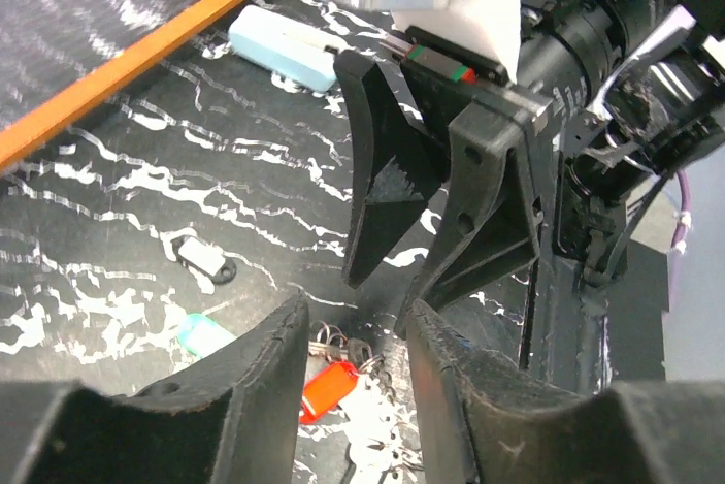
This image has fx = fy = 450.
Is the end effector's horizontal position to the left of the pale white-blue clip? (yes/no)
=> no
Which way in the image, up or down, should the robot move the pale white-blue clip to put it at the red key?
=> down
Need to move the gripper toward the red key — which way sideways should it go?
=> left
